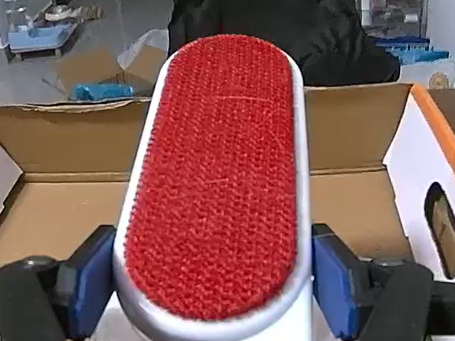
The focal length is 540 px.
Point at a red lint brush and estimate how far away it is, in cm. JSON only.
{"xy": [216, 182], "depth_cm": 13.8}
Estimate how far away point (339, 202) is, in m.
0.350
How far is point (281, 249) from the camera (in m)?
0.121
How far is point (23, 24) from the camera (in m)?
2.782
